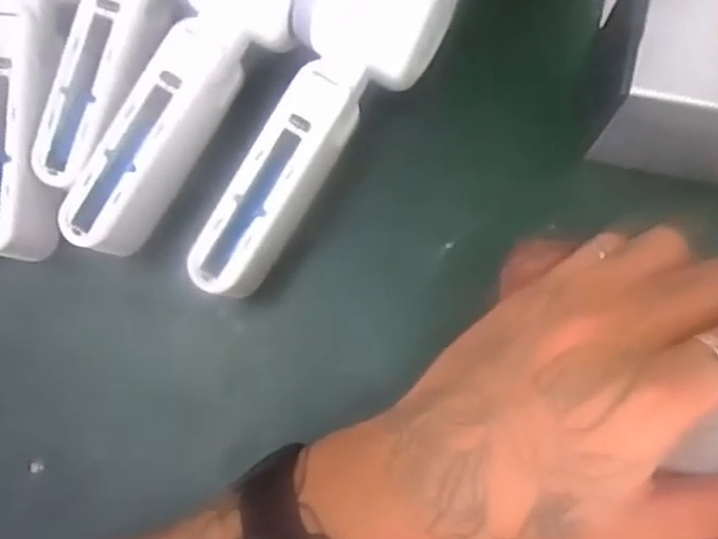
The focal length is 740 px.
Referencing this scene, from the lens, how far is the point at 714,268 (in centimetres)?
23.6

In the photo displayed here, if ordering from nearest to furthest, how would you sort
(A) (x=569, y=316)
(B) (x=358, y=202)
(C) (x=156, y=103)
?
(A) (x=569, y=316)
(C) (x=156, y=103)
(B) (x=358, y=202)

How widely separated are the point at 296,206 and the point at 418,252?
0.257 ft

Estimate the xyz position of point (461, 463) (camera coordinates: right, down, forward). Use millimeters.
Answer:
(33, 61, 227)

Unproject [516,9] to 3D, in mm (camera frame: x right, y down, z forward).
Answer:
(77, -125, 359)

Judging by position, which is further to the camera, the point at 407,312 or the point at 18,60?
the point at 407,312

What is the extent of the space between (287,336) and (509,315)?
119 millimetres

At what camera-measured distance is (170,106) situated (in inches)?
11.90

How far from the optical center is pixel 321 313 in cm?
34.5

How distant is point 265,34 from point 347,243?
9.9cm

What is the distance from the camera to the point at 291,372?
13.14 inches

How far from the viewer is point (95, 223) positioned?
30.2 cm

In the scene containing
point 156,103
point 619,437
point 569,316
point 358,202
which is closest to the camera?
point 619,437

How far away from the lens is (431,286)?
1.191 ft

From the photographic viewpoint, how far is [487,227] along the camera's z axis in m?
0.37

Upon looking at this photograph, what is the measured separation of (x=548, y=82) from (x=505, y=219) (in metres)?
0.07

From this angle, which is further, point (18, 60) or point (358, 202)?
point (358, 202)

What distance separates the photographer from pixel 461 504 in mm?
227

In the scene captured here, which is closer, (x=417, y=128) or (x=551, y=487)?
(x=551, y=487)

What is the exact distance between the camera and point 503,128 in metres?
0.37

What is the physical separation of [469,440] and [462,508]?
22 millimetres

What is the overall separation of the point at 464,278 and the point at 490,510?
160mm

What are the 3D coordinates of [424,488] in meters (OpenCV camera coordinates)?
(0.022, 0.071, 0.232)
